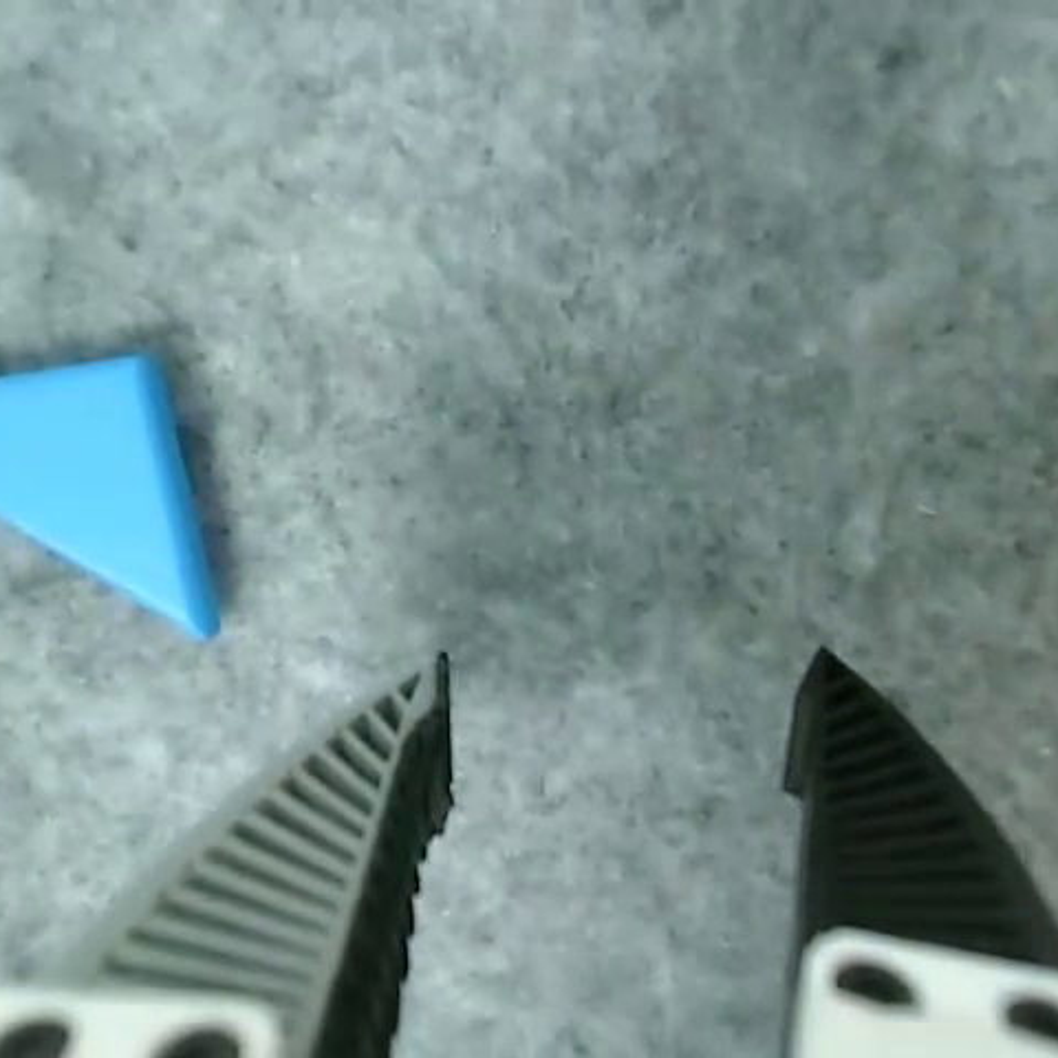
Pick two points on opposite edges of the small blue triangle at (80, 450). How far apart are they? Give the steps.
Real span ≈ 2.4 cm
Edge pixels: (31, 536), (134, 356)
Span in pixels = √((134 − 31)² + (536 − 356)²) = 207 px
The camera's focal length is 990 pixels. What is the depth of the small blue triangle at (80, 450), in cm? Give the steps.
Distance = focal length × real span ÷ span in pixels = 990 × 2.4 ÷ 207 = 11.5 cm
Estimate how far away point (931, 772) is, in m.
0.095
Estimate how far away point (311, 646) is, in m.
0.123
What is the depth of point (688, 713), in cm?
12.6
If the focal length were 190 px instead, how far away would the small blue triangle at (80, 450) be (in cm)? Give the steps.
Distance = focal length × real span ÷ span in pixels = 190 × 2.4 ÷ 207 = 2.2 cm
